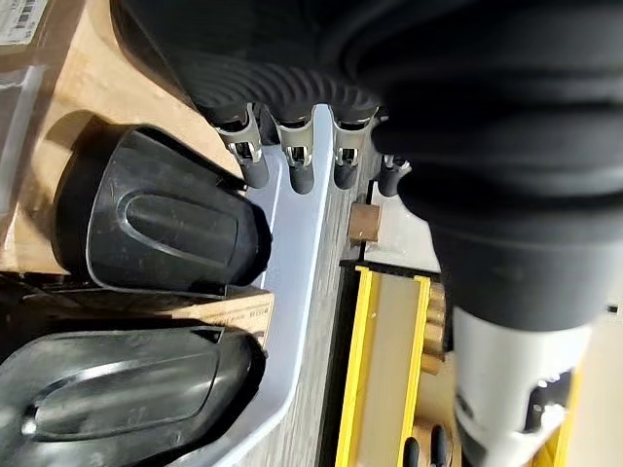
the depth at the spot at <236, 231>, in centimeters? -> Roughly 37.9 cm
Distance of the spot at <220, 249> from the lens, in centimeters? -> Roughly 35.7 cm
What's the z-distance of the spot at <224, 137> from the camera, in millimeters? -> Roughly 137 mm
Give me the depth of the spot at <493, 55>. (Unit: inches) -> Roughly 1.7 in
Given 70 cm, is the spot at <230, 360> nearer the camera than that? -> Yes
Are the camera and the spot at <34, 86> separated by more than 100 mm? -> Yes
